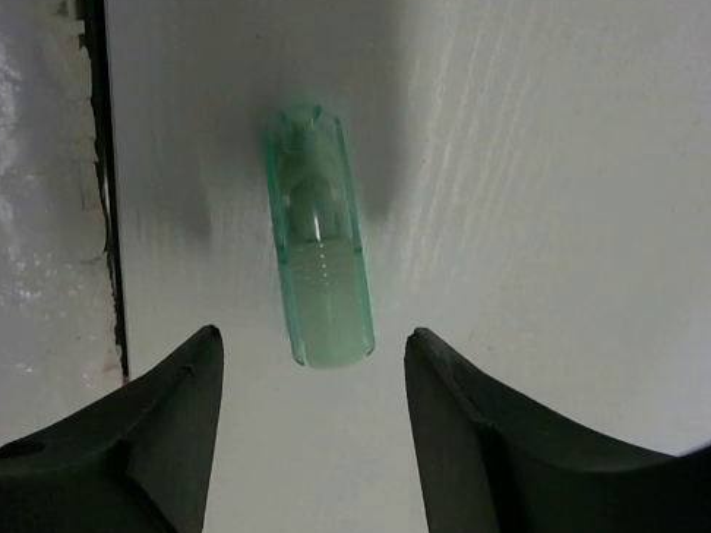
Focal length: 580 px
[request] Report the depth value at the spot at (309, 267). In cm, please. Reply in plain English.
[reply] The distance from the camera to the spot at (309, 267) is 17.0 centimeters.
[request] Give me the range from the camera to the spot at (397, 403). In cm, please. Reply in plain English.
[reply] The z-distance from the camera to the spot at (397, 403) is 21.9 centimeters.
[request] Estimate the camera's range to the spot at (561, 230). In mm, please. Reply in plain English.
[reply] In camera coordinates, the spot at (561, 230) has a depth of 186 millimeters.
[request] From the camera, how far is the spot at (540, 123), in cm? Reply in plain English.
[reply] The spot at (540, 123) has a depth from the camera of 16.4 centimeters.
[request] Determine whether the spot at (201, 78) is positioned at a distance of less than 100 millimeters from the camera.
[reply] no
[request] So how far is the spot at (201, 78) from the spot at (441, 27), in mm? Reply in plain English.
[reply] The Euclidean distance from the spot at (201, 78) to the spot at (441, 27) measures 62 millimeters.
